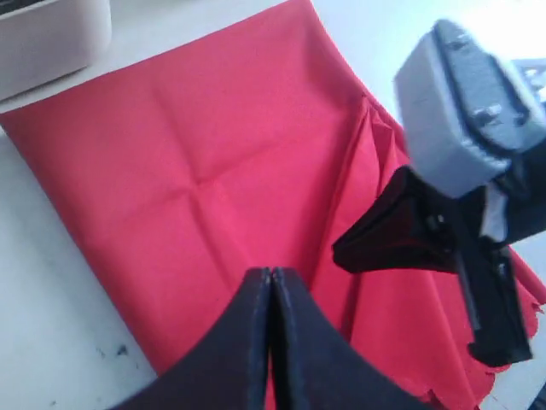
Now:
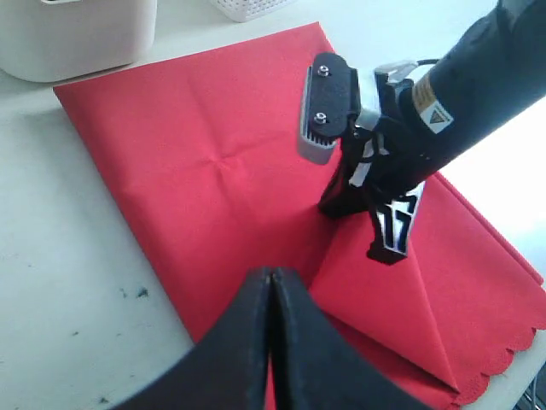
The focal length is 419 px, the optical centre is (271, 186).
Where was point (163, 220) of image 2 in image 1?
[135, 268]
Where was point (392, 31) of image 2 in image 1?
out of view
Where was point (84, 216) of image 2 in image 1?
[47, 270]
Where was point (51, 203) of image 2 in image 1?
[9, 259]
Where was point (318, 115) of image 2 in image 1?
moved
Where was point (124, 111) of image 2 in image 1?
[81, 136]
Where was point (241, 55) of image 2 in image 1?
[213, 49]
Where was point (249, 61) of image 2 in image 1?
[222, 55]
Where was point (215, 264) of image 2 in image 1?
[195, 313]
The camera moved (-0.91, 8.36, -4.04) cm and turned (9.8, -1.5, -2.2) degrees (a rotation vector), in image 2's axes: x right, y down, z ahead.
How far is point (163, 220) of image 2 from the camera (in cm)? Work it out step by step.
Match in image 1: (135, 268)
Lens distortion: small
With the camera's turn undone = (135, 268) rotated by (-9.8, 1.5, 2.2) degrees = (136, 339)
Parallax in y = 339 − 220 = 119 px
Pixels from centre = 339 − 186 = 153 px
Depth = (focal length × move down − pixels from centre × move ahead) / parallax = (419 × 8.36 − 153 × (-4.04)) / 119 = (3502.84 − (-618.12)) / 119 = 4120.96 / 119 = 34.6 cm
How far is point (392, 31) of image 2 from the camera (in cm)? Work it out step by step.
Match in image 1: out of view, so can't triangulate
Depth by eye ≈ 60.7 cm
